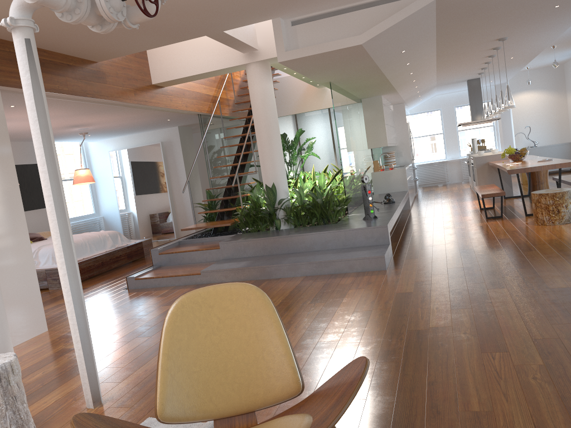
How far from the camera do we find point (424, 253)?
18.2 ft

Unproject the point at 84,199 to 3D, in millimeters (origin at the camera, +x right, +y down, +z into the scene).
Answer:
(-4420, -313, 10874)

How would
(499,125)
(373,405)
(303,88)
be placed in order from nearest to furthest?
(373,405) < (303,88) < (499,125)

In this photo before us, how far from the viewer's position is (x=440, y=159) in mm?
14322

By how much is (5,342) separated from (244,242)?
3.39m

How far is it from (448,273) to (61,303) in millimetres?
4295

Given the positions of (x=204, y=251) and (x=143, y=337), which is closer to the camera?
(x=143, y=337)

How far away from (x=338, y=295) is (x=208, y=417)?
8.60 feet

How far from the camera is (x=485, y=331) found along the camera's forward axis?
3065 mm

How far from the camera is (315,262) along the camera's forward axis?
523 centimetres

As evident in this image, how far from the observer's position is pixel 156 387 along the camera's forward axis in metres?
1.84

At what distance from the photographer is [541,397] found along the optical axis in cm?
222

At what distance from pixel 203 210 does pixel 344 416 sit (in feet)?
29.7

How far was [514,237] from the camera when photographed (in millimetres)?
5653

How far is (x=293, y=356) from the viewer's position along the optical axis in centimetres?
191

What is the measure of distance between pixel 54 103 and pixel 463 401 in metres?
5.65

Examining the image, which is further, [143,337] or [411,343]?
[143,337]

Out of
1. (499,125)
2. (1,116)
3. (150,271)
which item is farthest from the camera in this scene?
(499,125)

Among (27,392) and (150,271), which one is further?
(150,271)

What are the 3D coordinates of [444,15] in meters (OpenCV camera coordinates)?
(1.70, -2.12, 5.27)

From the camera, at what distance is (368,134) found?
9732 mm

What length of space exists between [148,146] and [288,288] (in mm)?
6773

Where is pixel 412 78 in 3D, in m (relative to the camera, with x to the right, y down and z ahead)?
(2.22, -2.37, 8.64)
